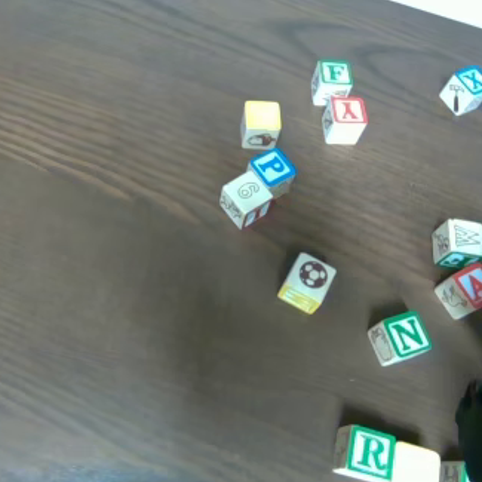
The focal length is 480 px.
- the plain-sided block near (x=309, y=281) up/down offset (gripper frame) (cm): down: 11.2
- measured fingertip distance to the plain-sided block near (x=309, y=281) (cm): 26.8
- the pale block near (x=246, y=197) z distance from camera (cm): 38.1
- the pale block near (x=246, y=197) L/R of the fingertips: right
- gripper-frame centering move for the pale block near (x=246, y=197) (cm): right: 2.2, down: 6.7
